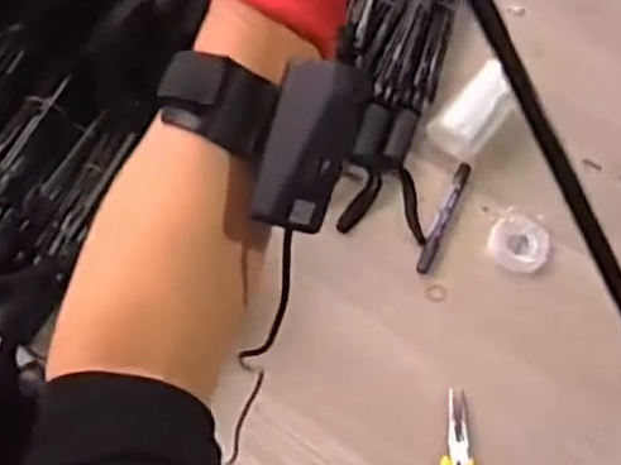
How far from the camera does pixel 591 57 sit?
943 mm

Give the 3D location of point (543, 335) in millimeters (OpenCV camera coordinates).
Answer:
(232, 103, 830)

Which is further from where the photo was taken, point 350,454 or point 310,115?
point 350,454

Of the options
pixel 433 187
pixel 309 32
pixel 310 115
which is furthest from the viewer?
pixel 433 187

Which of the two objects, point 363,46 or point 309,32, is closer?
point 309,32

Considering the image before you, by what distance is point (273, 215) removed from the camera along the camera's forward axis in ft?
1.112

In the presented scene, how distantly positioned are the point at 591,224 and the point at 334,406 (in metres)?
0.483

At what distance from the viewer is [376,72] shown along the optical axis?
0.867m

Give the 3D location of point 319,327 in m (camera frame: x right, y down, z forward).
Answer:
(0.009, 0.097, 0.840)

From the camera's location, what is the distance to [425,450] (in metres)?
0.794

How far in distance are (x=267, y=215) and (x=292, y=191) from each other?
0.047 feet

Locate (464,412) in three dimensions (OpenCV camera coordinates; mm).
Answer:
(150, 175, 804)

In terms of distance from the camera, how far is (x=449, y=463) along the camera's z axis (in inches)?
30.94

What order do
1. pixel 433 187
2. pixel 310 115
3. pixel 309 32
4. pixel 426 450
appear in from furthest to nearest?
pixel 433 187 → pixel 426 450 → pixel 309 32 → pixel 310 115

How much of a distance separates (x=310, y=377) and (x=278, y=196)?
514 millimetres

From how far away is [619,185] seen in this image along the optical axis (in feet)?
2.976

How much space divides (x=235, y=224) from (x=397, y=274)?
1.699 feet

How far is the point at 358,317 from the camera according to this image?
0.845 metres

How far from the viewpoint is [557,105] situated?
940 millimetres

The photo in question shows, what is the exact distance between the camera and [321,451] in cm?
80.3

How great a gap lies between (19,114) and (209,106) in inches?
20.18

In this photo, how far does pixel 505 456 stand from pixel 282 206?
55.9 cm

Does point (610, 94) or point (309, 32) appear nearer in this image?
point (309, 32)
